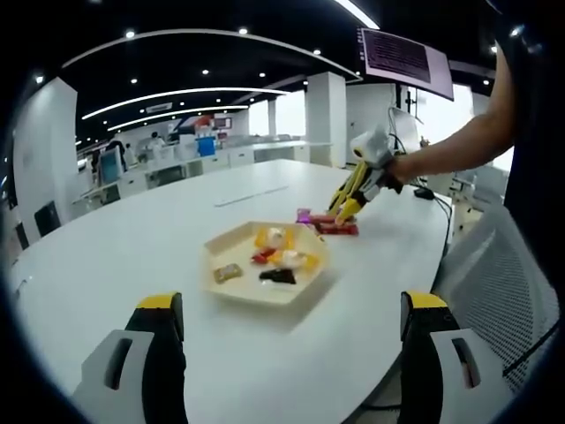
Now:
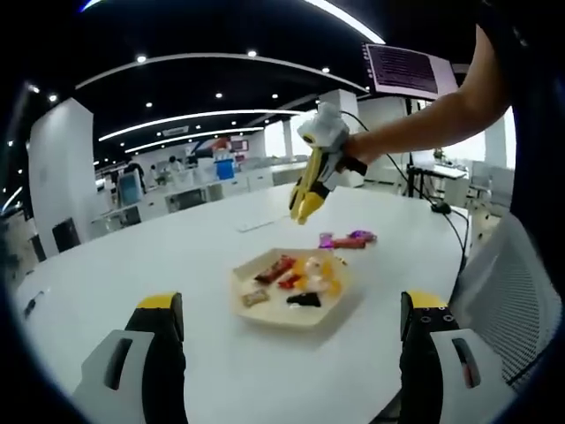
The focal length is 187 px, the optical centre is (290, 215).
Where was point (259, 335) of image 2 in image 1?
[230, 312]
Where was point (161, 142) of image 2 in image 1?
[144, 119]
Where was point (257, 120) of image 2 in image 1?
[242, 98]
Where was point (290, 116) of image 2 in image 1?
[276, 95]
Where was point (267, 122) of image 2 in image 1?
[252, 100]
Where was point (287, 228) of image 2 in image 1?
[264, 202]
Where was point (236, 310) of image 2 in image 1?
[206, 285]
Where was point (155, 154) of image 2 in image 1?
[137, 131]
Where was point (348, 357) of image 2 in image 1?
[324, 339]
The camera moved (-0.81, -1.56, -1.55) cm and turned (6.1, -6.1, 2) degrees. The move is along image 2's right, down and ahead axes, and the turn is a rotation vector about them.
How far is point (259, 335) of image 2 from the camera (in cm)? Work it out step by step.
Same point in image 1: (230, 312)
Lens distortion: too large to triangulate
Depth ≈ 22.4 cm
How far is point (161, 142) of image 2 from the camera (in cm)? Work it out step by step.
Same point in image 1: (144, 119)
Lens distortion: too large to triangulate
Depth ≈ 519.7 cm
